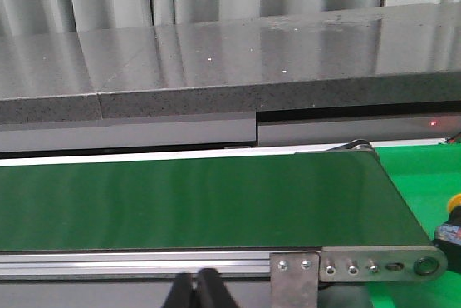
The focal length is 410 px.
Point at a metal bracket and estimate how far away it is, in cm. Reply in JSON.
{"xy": [295, 288], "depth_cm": 30.2}
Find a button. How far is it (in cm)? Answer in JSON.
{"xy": [455, 203], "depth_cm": 39.4}
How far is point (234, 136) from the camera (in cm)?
61.2
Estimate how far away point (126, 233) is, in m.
0.326
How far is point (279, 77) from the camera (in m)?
0.575
